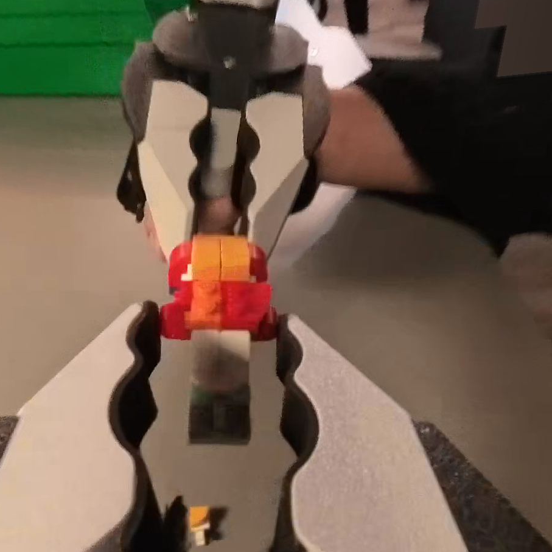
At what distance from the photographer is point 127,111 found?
213mm

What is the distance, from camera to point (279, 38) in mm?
262

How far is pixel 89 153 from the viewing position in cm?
45.3

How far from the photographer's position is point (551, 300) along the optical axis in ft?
4.943

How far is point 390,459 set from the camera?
84 mm

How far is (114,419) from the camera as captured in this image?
0.283ft

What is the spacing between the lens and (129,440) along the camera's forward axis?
0.322 ft

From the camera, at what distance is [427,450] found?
87 millimetres
